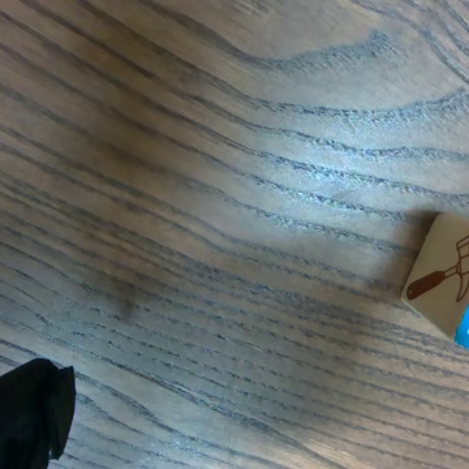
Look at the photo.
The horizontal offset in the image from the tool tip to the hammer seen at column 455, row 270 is 5 cm to the right.
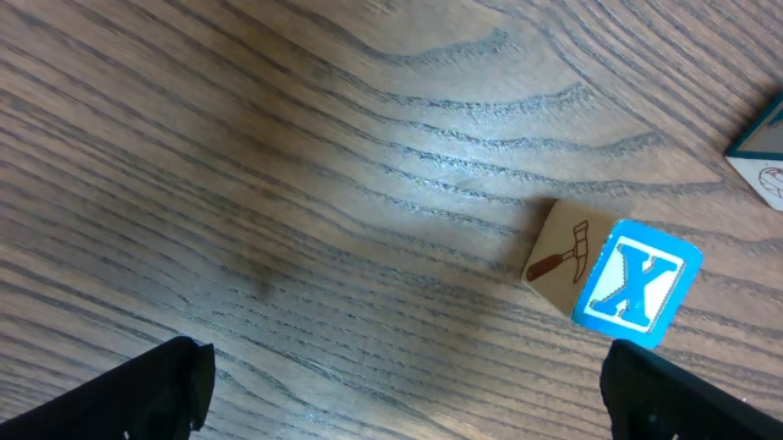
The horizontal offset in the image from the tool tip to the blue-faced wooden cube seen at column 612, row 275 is 6 cm to the right.
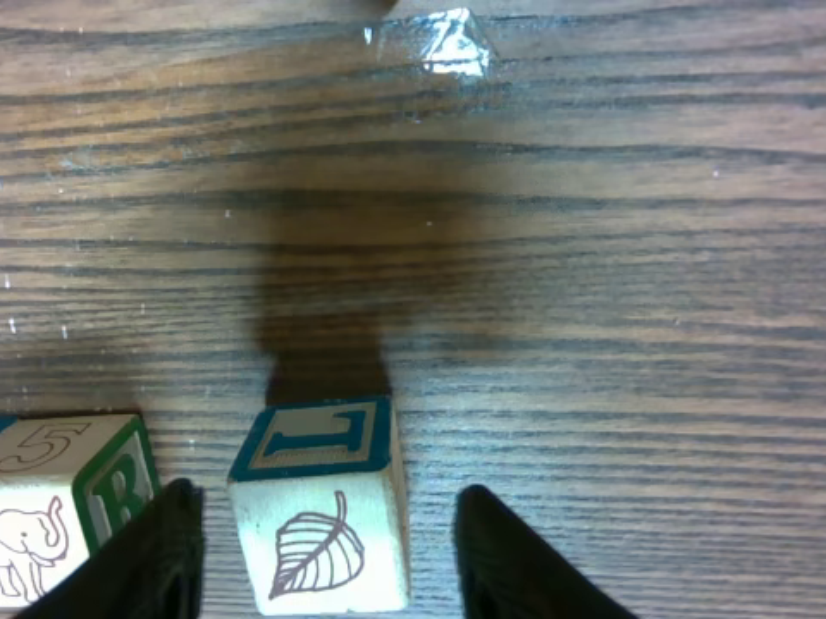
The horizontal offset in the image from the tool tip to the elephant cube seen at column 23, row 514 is 6 cm to the left.
